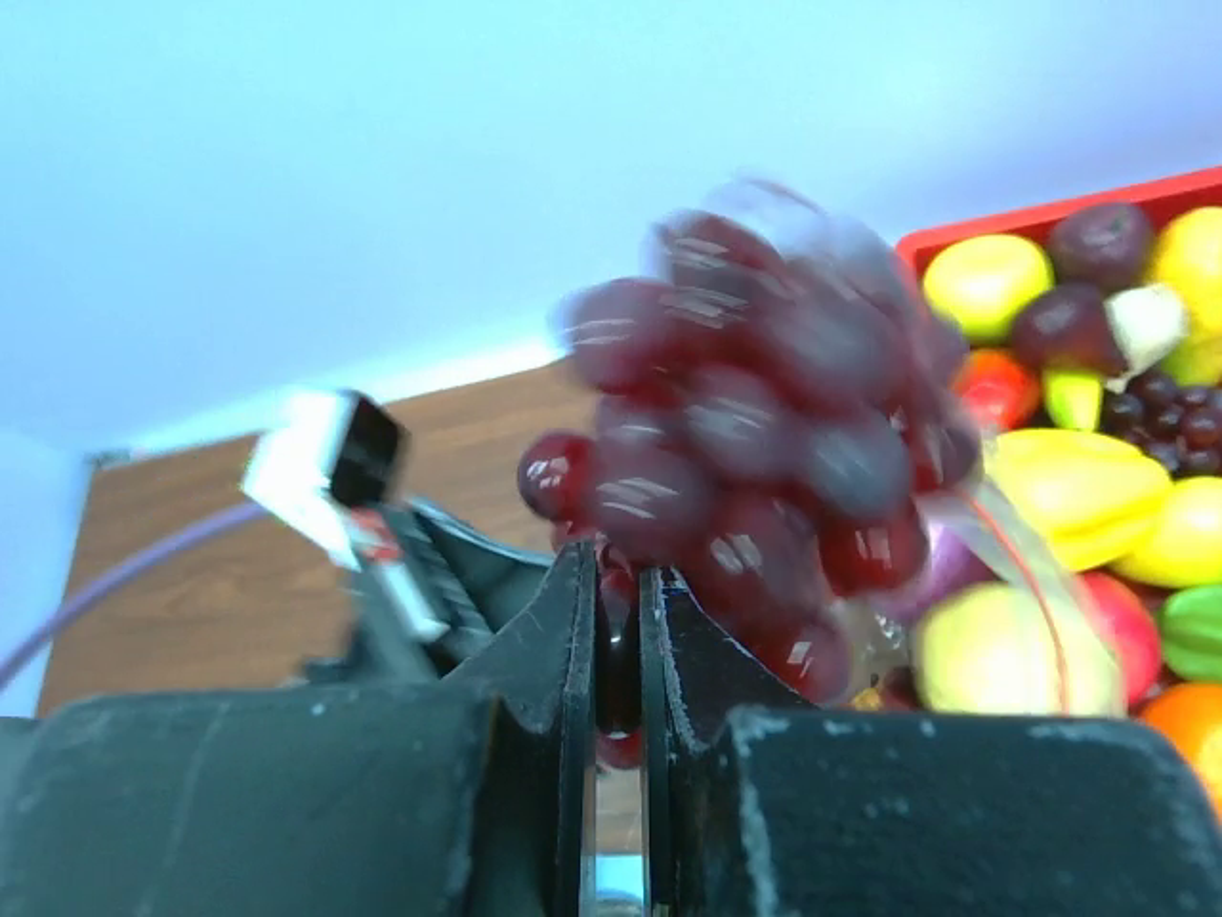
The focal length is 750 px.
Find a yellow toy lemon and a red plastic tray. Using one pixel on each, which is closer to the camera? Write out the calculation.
Yellow toy lemon: at (1177, 554), depth: about 40.1 cm
Red plastic tray: at (1165, 199), depth: about 45.0 cm
Comparison: 40.1 < 45.0
Answer: yellow toy lemon
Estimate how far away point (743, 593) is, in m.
0.132
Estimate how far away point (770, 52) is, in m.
0.415
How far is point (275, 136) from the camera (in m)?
0.445
